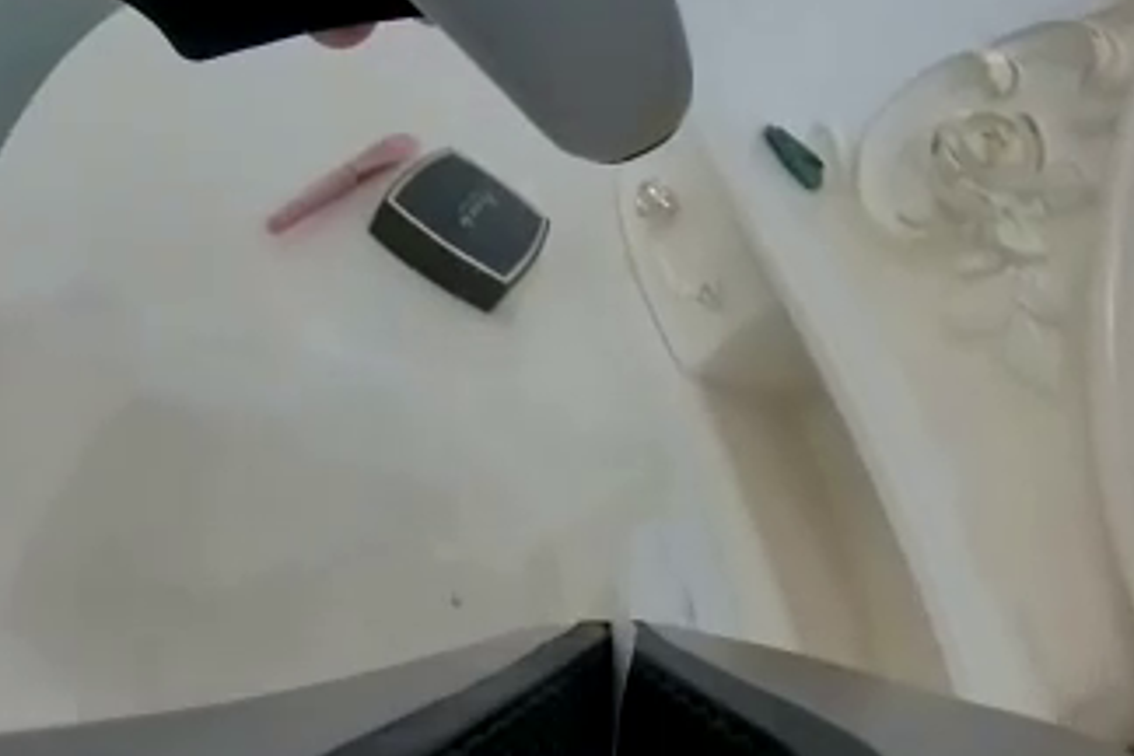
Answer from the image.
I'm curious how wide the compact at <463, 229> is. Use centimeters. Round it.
7cm
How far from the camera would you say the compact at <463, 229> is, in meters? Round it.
0.21m
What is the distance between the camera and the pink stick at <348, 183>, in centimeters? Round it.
21cm
